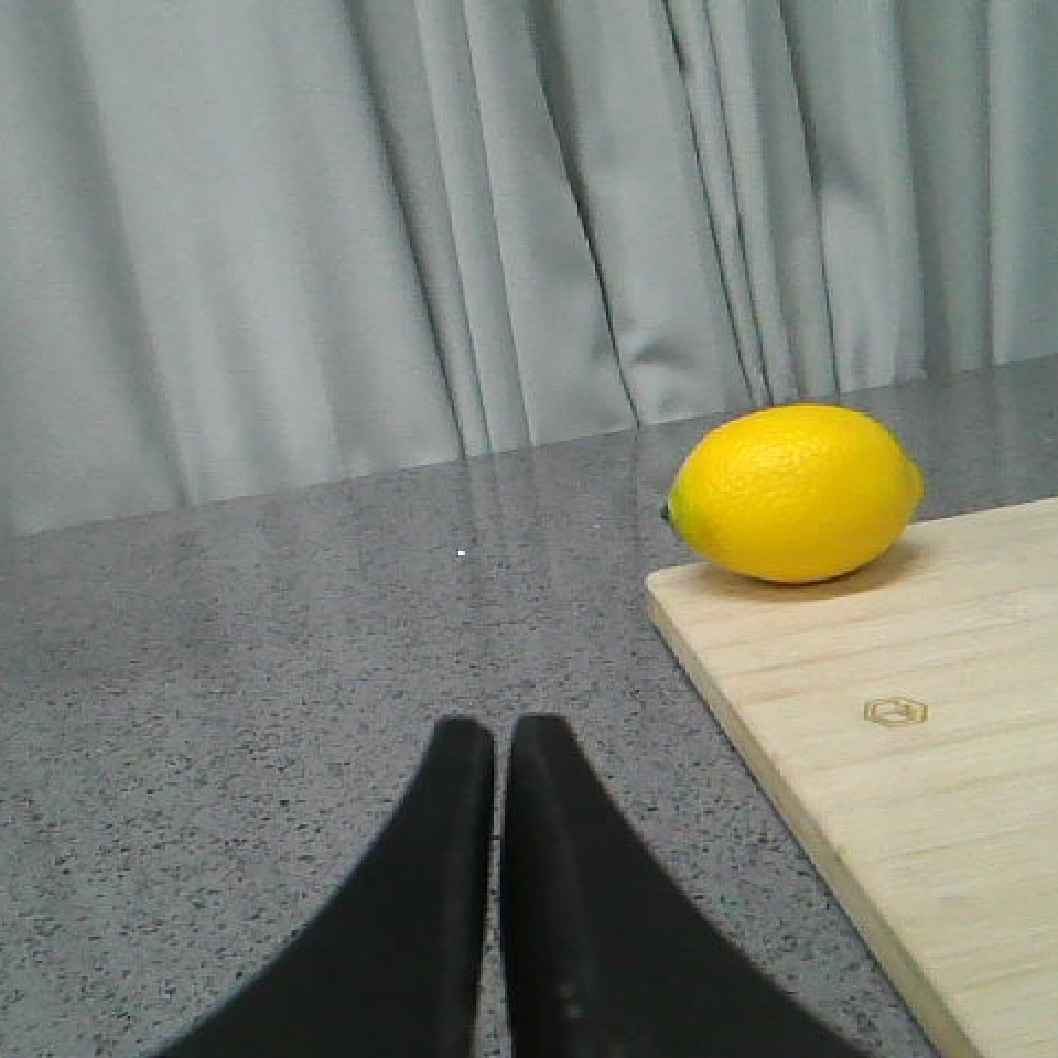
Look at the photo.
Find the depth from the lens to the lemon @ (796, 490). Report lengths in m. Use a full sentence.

Measured from the camera, the lemon @ (796, 490) is 0.373m away.

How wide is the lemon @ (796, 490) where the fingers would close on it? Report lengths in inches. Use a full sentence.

The real-world width of the lemon @ (796, 490) is close to 3.5in.

